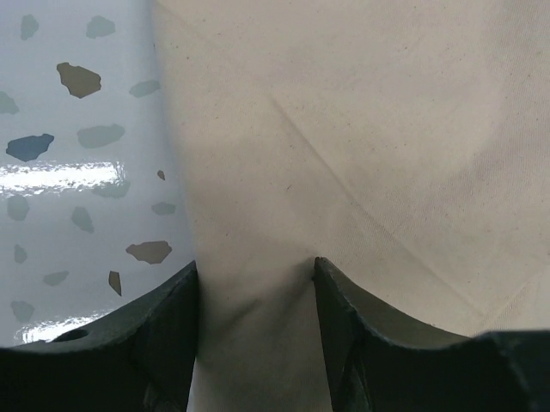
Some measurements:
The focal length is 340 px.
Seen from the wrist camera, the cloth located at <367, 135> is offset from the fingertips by 5.3cm right.
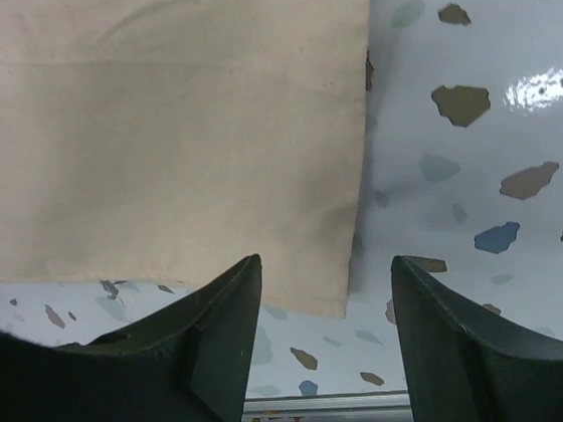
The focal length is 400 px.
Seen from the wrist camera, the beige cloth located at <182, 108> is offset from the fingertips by 6.1cm left.
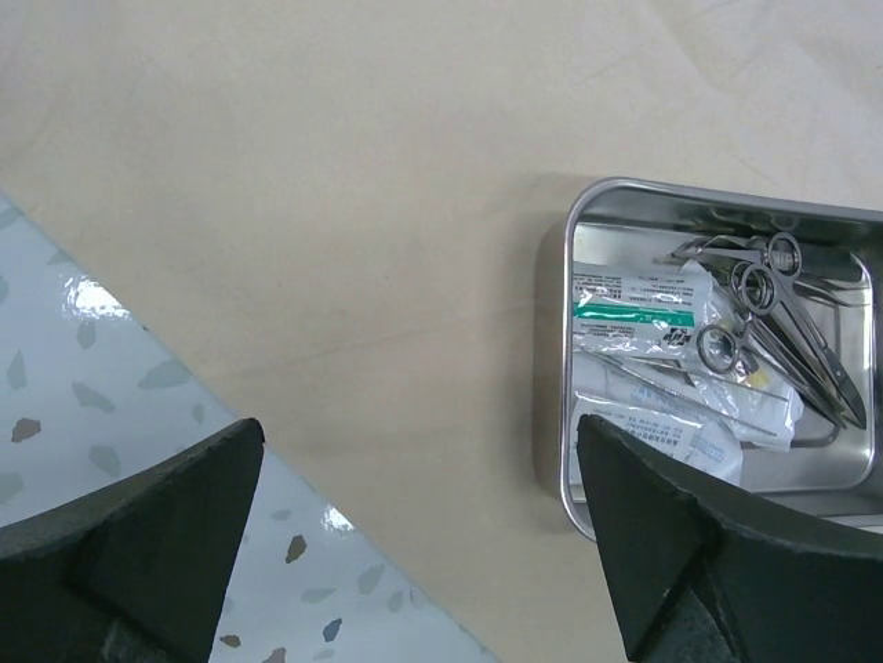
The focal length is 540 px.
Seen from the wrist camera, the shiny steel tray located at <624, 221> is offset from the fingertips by 10.0cm right.
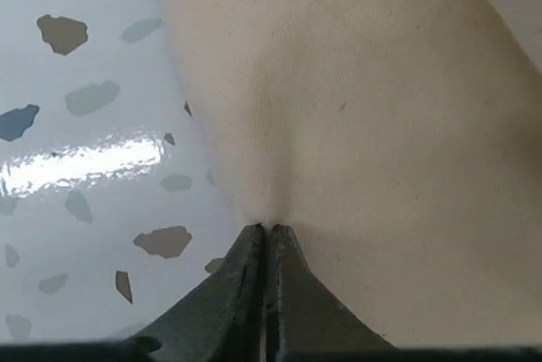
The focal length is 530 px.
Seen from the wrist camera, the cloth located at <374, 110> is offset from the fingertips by 3.5cm right.
